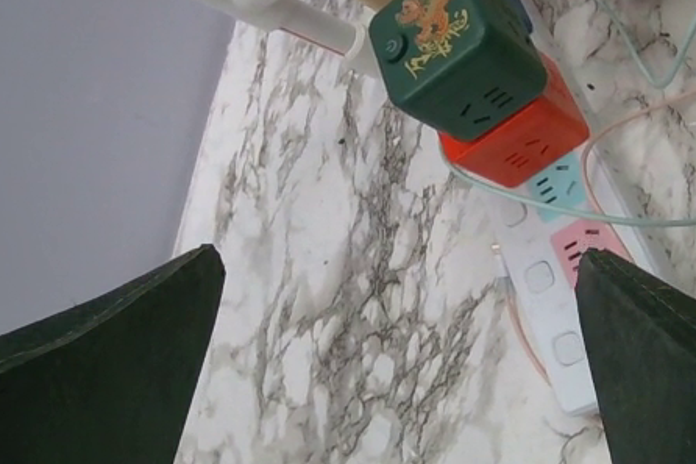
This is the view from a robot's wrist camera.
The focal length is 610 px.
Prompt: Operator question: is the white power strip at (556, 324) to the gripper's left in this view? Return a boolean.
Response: false

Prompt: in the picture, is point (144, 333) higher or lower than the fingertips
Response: lower

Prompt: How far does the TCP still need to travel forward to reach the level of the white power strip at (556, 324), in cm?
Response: around 7.2cm

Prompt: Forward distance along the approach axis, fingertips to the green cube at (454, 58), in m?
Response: around 0.123m

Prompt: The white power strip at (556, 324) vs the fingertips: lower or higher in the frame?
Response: lower

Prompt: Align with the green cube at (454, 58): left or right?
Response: right

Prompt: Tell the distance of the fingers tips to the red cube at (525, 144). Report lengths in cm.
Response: around 18.3cm

